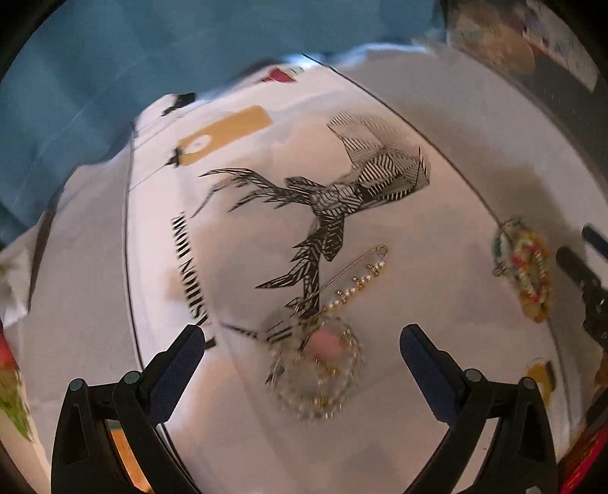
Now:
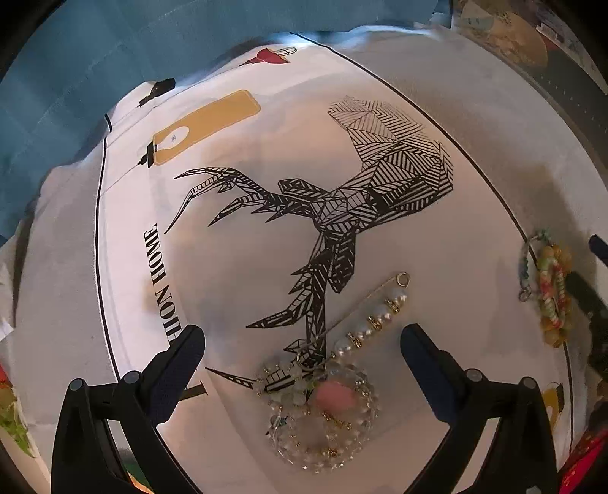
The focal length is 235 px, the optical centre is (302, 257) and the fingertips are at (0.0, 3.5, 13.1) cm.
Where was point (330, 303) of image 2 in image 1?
[323, 268]
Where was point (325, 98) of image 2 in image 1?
[325, 112]
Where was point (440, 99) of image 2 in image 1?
[427, 111]
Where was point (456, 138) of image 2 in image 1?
[437, 143]
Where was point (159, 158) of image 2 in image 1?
[184, 160]
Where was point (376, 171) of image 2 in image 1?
[363, 171]
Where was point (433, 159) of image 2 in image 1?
[413, 161]
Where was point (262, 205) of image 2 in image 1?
[272, 196]
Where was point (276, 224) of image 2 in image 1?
[282, 210]
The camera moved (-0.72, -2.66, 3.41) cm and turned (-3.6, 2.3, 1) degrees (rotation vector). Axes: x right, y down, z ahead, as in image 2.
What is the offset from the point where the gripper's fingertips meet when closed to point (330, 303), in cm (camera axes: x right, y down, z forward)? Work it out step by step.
Match in image 1: (323, 268)
Lens distortion: small
Without the rotation = (323, 268) rotated by (3.6, -2.3, -1) degrees = (314, 253)
Shift in y = 253 - 303 = -50 px
Pixels from centre = 253 - 257 = -4 px
Depth = (focal length * move down - pixels from centre * move ahead) / shift = (235 * (-2.66) - (-4) * 3.41) / (-50) = (-625.1 - (-13.64)) / (-50) = -611.46 / (-50) = 12.2 cm
Right of the camera = (x - centre x) * depth / focal length = (330 - 302) * 12.2 / 235 = 1.5 cm
Down from the camera = (y - centre y) * depth / focal length = (303 - 257) * 12.2 / 235 = 2.4 cm
Offset = (right, down, depth) - fingertips = (1.5, 2.4, 12.2) - (0.0, 3.5, 13.1) = (1.5, -1.1, -0.9) cm
Would closing now pinch that exact spot? maybe
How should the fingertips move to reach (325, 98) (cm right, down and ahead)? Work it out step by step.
Match in image 1: (325, 112)
Lens distortion: too large to triangulate
Depth by eye: about 17.2 cm
Right of the camera: about 2.1 cm
Down from the camera: about -14.1 cm
Offset = (right, down, depth) - fingertips = (2.1, -14.1, 17.2) - (0.0, 3.5, 13.1) = (2.1, -17.6, 4.1) cm
Would closing now pinch that exact spot? no
